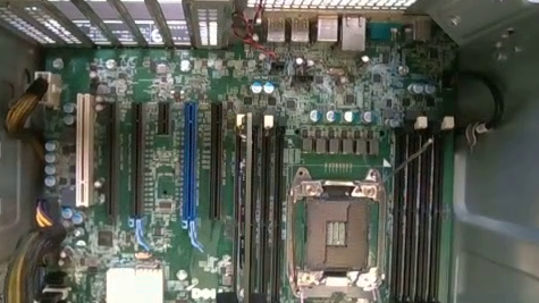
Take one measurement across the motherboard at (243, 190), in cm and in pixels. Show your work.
True size ~ 32.1 cm
Opposite edges: (43, 188), (450, 193)
Size in pixels = sqrt((450 - 43)**2 + (193 - 188)**2) = 407 px
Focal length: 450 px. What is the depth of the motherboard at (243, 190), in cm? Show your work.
Distance from the camera = focal length * true size / size in pixels = 450 * 32.1 / 407 = 35.5 cm
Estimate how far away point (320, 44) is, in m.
0.335
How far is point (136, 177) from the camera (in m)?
0.347
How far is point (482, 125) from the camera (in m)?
0.315
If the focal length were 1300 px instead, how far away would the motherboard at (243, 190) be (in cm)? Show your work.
Distance from the camera = focal length * true size / size in pixels = 1300 * 32.1 / 407 = 102.5 cm
